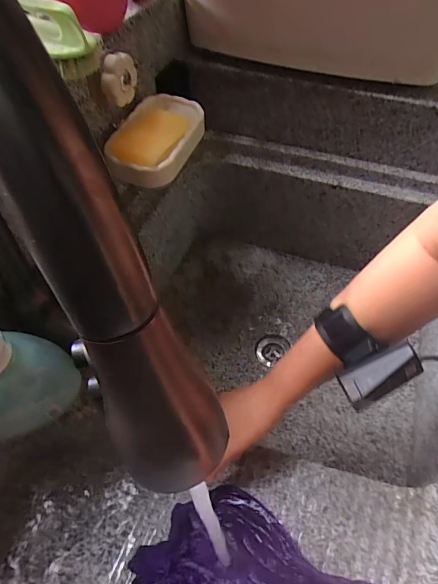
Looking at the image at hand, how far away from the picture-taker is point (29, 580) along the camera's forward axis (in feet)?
1.336

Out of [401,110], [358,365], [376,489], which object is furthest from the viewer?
[401,110]

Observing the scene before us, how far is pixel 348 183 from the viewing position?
2.073 ft

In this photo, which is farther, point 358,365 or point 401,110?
point 401,110

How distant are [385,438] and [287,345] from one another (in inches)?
8.01

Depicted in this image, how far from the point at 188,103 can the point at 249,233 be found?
0.286m

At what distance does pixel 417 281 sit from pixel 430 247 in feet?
0.104

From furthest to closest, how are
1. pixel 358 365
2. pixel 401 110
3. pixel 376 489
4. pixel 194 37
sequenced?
1. pixel 194 37
2. pixel 401 110
3. pixel 376 489
4. pixel 358 365

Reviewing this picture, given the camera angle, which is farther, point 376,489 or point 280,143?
point 280,143

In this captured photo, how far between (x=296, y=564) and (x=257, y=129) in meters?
0.576

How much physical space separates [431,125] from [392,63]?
10.5cm

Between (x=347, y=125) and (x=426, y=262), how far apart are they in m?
0.343

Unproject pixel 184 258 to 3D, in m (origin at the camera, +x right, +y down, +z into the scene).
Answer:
(-0.065, -0.064, 0.776)

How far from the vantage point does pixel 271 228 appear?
0.735 metres

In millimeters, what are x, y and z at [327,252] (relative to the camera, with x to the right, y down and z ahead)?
(196, -71, 730)

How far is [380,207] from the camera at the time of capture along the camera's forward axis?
63.1 cm

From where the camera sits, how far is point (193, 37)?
628mm

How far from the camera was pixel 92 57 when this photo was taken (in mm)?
381

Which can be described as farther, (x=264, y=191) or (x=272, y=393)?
(x=264, y=191)

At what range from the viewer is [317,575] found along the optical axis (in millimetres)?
368

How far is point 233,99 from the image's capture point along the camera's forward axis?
62.2 cm

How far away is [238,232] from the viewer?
75.9 cm

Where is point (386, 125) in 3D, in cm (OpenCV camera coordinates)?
(23.7, -23.6, 57.5)
